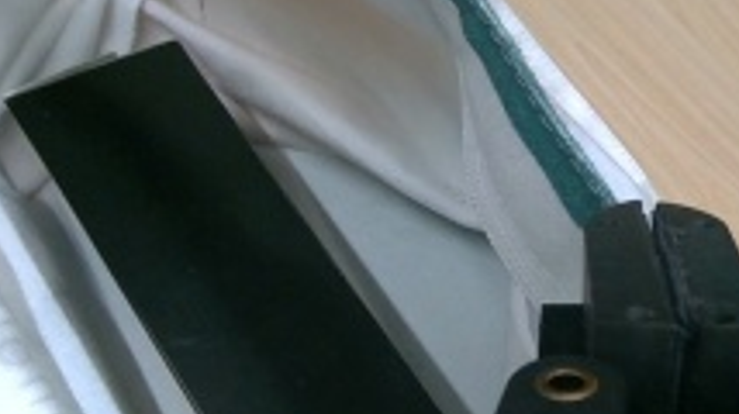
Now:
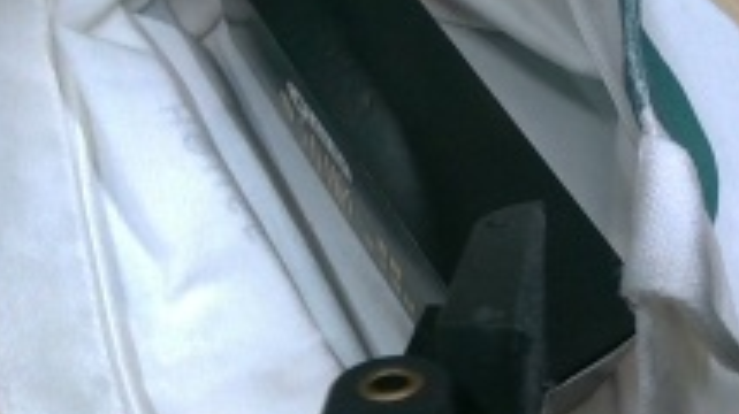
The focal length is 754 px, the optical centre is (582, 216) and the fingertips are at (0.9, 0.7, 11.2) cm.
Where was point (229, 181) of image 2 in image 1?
[54, 391]
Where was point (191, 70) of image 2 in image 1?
[14, 246]
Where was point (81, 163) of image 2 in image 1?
out of view
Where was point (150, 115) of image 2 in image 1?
out of view
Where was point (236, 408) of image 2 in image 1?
out of view
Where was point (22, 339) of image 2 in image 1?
out of view
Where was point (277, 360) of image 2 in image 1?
out of view
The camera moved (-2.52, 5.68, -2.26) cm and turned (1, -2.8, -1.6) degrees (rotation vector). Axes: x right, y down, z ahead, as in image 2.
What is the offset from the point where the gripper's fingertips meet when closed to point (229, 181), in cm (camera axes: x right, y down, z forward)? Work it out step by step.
In image 1: (54, 391)
Lens distortion: small
With the camera's turn undone = (54, 391) rotated by (-1, 2.8, 1.6) degrees = (101, 385)
Shift in y = 385 - 181 = 204 px
Pixels from centre = 385 - 216 = 169 px
Depth = (focal length * move down - pixels from centre * move ahead) / shift = (754 * 5.68 - 169 * (-2.26)) / 204 = (4282.72 - (-381.94)) / 204 = 4664.66 / 204 = 22.9 cm
Right of the camera = (x - centre x) * depth / focal length = (229 - 582) * 22.9 / 754 = -10.7 cm
Down from the camera = (y - centre y) * depth / focal length = (181 - 216) * 22.9 / 754 = -1.1 cm
Offset = (right, down, depth) - fingertips = (-10.7, -1.1, 22.9) - (0.9, 0.7, 11.2) = (-11.6, -1.8, 11.7) cm
Between the fingers? no
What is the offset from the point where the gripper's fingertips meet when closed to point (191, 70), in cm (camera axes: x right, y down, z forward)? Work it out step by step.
In image 1: (14, 246)
Lens distortion: small
With the camera's turn undone = (14, 246) rotated by (-1, 2.8, 1.6) degrees = (69, 243)
Shift in y = 243 - 70 = 173 px
Pixels from centre = 243 - 216 = 27 px
Depth = (focal length * move down - pixels from centre * move ahead) / shift = (754 * 5.68 - 27 * (-2.26)) / 173 = (4282.72 - (-61.02)) / 173 = 4343.74 / 173 = 25.1 cm
Right of the camera = (x - centre x) * depth / focal length = (191 - 582) * 25.1 / 754 = -13.0 cm
Down from the camera = (y - centre y) * depth / focal length = (70 - 216) * 25.1 / 754 = -4.9 cm
Offset = (right, down, depth) - fingertips = (-13.0, -4.9, 25.1) - (0.9, 0.7, 11.2) = (-13.9, -5.6, 13.9) cm
Between the fingers? no
